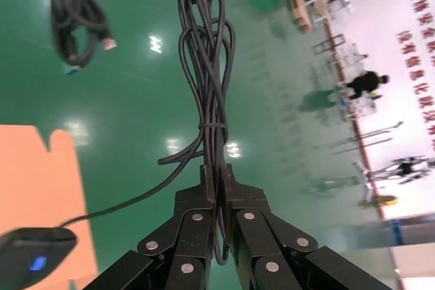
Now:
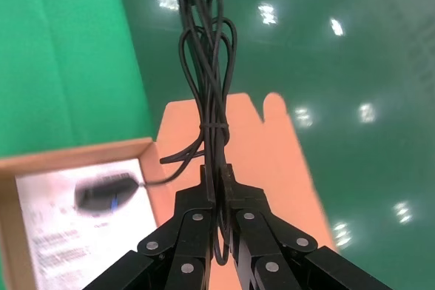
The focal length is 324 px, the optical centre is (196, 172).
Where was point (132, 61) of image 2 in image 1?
out of view
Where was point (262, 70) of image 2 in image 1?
[63, 110]
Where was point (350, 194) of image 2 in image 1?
[118, 220]
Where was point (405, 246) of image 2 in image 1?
hidden
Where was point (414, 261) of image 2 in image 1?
hidden
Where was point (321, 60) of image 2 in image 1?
[123, 111]
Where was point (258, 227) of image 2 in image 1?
on the gripper
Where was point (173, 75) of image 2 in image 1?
out of view
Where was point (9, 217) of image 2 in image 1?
out of view
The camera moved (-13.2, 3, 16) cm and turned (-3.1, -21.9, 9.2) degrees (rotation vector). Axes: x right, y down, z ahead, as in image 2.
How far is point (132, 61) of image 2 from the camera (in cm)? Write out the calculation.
In image 1: out of view, so can't triangulate
Estimated depth ≈ 43.6 cm
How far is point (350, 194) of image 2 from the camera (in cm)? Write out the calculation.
In image 1: (118, 220)
Lens distortion: small
Corrected for the turn = (118, 220) rotated by (3.1, 21.9, -9.2) degrees = (250, 203)
Parallax in x = 250 − 350 = -100 px
Pixels from centre = 250 − 196 = 54 px
Depth = (focal length × move right − pixels from centre × move ahead) ÷ parallax = (324 × (-13.2) − 54 × 16) ÷ (-100) = (-4276.8 − 864) ÷ (-100) = -5140.8 ÷ (-100) = 51.4 cm
